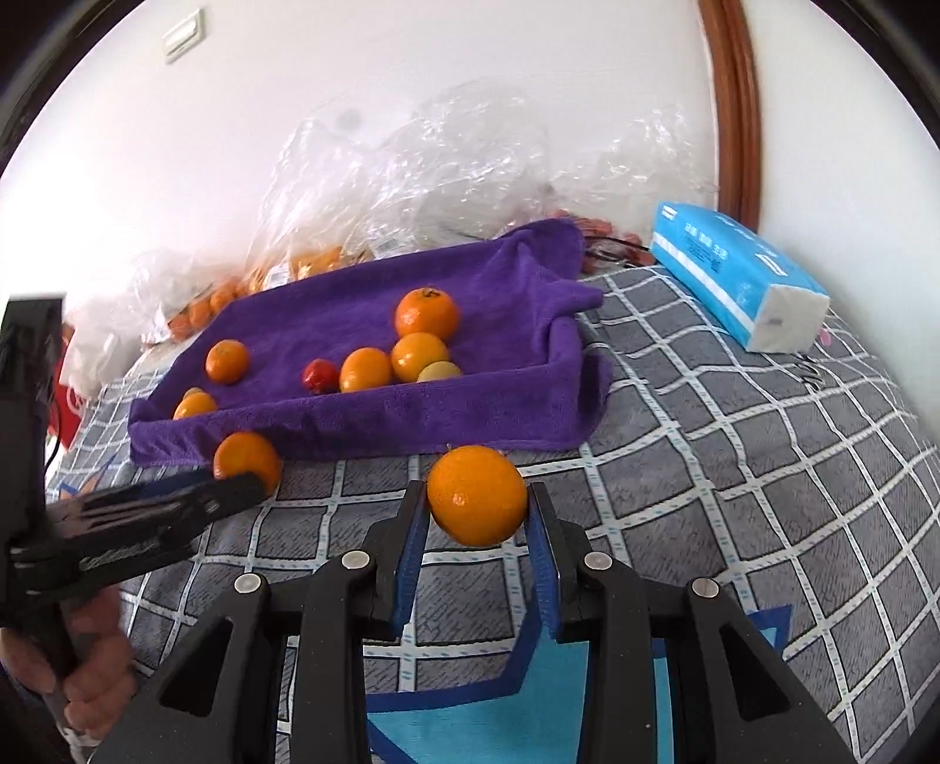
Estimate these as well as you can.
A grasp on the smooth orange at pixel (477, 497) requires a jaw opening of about 32 millimeters.
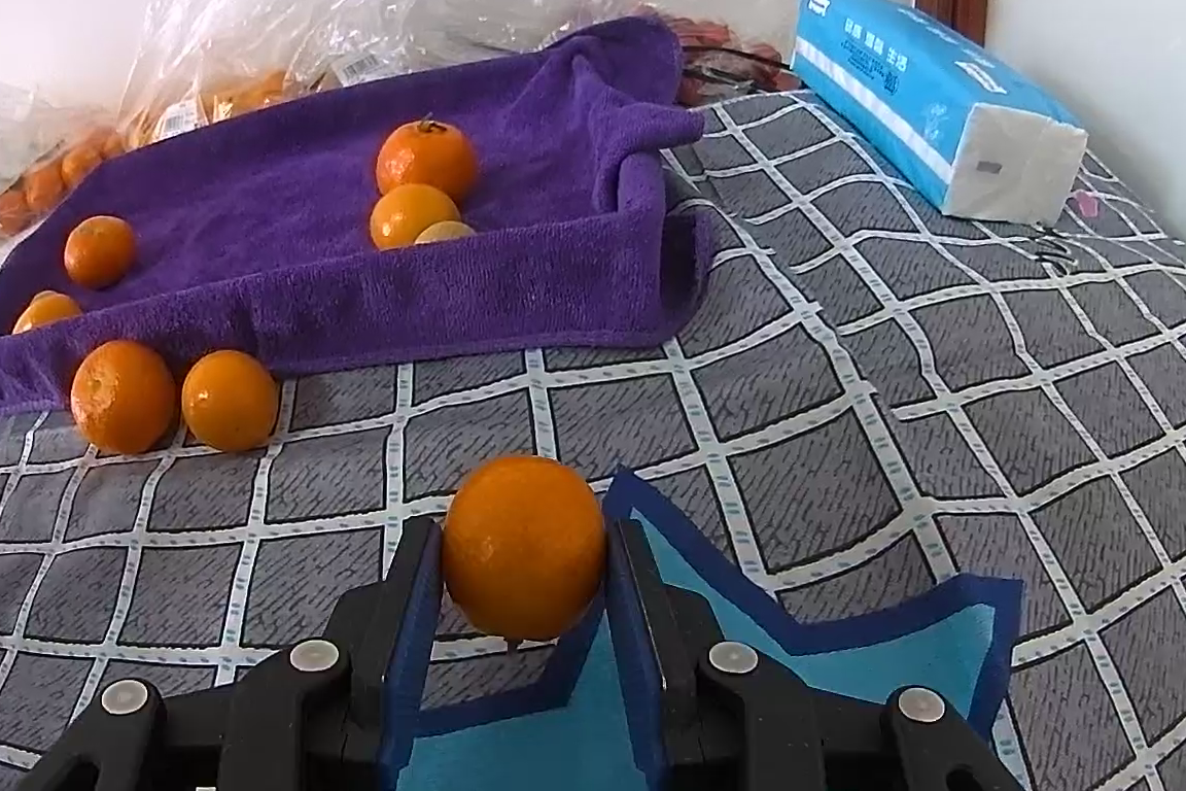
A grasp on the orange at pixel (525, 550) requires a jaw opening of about 29 millimeters.
